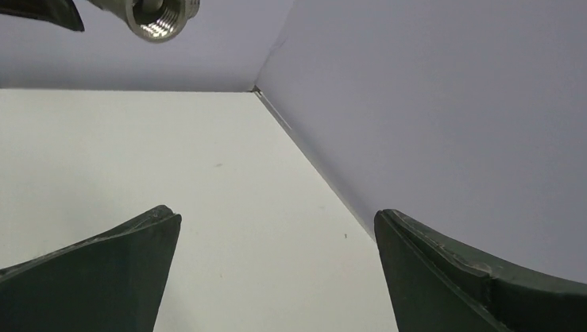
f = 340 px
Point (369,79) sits 804 mm from the camera.
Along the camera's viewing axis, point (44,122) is 617 mm out.
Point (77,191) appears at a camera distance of 552 mm.
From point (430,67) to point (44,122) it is 755 mm.
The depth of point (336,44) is 861 mm.
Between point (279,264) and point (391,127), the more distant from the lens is point (391,127).
